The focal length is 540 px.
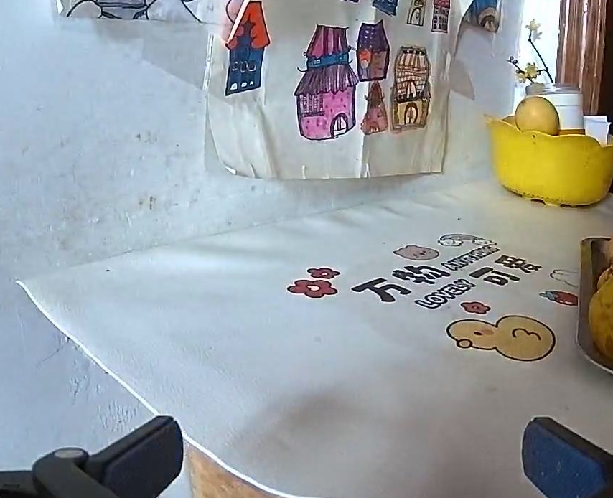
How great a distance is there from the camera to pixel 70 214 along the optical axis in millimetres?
352

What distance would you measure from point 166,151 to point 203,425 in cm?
25.1

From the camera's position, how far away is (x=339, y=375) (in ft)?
0.800

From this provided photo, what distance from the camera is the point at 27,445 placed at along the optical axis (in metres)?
0.350

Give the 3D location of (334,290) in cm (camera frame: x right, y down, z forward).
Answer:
(1.8, 2.7, 34.4)

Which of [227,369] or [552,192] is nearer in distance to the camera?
[227,369]

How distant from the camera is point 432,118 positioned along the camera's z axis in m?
0.630

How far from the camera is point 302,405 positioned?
22.1cm

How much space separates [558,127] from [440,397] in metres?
0.511

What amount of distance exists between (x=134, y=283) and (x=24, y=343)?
10.0 cm

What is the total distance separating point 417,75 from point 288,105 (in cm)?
20.2

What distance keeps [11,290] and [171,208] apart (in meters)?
0.143

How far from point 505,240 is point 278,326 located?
0.290m

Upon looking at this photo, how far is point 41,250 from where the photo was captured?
0.341 meters

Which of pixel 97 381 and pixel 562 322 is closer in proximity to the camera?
pixel 562 322

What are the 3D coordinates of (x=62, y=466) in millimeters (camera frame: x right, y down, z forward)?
(-45, 38, 83)

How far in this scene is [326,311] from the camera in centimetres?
31.3

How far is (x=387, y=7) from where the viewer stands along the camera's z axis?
0.524m

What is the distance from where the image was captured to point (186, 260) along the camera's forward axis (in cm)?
38.0

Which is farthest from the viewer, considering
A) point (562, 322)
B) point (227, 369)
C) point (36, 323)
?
point (36, 323)

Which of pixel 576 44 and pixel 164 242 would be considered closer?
pixel 164 242

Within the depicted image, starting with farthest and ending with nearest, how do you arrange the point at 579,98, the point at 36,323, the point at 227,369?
the point at 579,98 → the point at 36,323 → the point at 227,369

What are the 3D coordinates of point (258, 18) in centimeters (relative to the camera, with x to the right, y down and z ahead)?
(-4.2, -19.3, 41.6)
